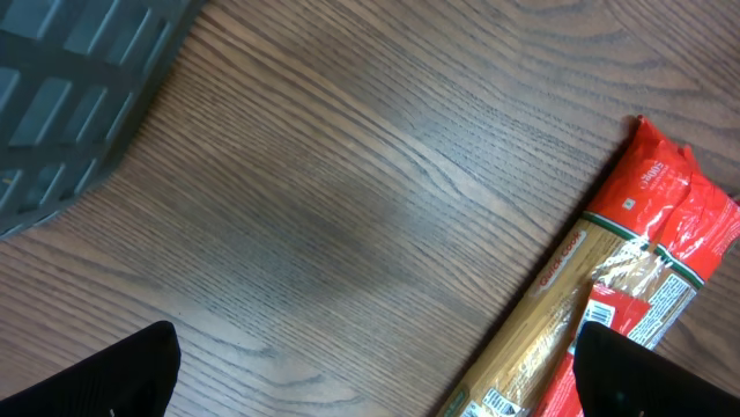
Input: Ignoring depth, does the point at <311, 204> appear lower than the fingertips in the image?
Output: No.
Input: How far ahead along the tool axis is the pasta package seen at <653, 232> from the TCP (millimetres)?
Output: ~112 millimetres.
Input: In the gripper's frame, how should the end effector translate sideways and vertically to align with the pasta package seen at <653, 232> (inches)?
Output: Right by 6.3 inches and down by 1.2 inches.
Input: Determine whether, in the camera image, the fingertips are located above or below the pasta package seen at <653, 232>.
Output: Below.
